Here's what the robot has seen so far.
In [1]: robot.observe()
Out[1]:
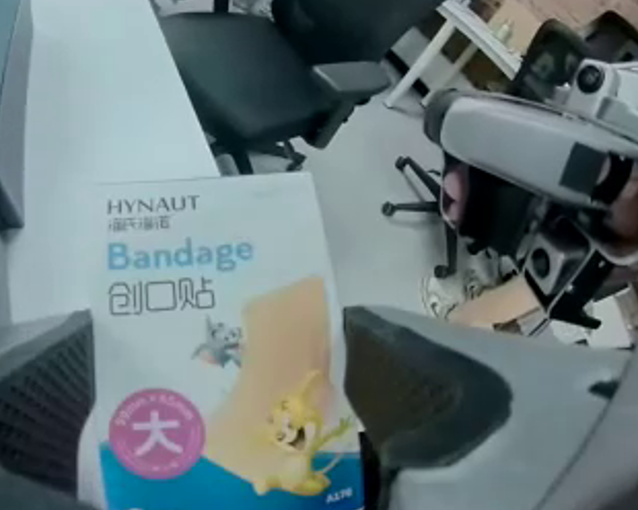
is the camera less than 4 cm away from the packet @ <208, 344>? Nope
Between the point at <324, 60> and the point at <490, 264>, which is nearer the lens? point at <324, 60>
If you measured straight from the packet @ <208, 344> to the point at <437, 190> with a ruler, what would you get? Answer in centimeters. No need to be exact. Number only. 181
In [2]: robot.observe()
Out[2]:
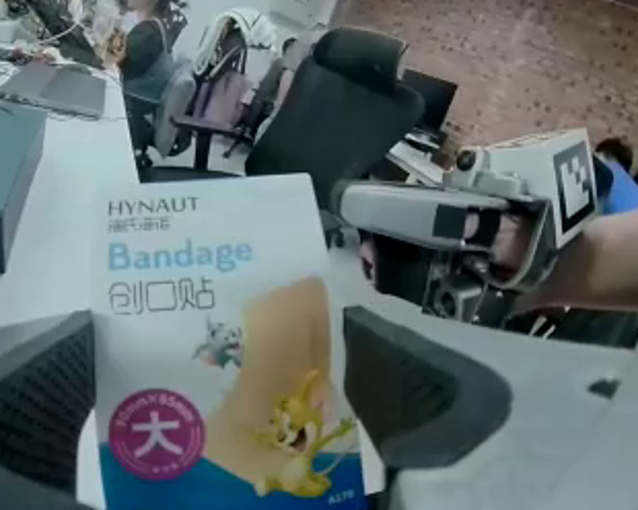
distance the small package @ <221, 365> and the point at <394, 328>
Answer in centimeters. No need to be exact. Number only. 5
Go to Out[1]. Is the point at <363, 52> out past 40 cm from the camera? Yep
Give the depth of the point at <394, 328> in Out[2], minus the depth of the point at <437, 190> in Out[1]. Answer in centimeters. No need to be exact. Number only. -164
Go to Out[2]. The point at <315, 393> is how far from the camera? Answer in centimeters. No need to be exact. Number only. 10
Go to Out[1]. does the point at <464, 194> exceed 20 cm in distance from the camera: Nope
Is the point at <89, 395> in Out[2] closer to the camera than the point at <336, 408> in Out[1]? Yep
